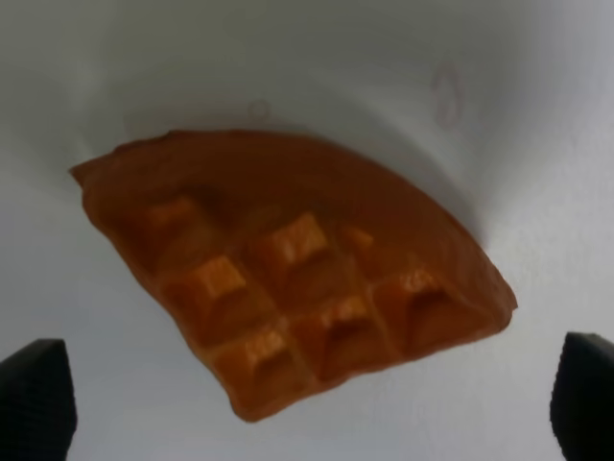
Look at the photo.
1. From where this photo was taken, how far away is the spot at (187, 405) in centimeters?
I'd estimate 17.1 centimetres.
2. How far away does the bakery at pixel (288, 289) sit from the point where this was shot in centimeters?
About 12.8 centimetres from the camera.
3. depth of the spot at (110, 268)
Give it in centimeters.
Depth: 15.7 centimetres.
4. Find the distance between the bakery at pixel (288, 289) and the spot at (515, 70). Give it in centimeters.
Looks like 7.0 centimetres.
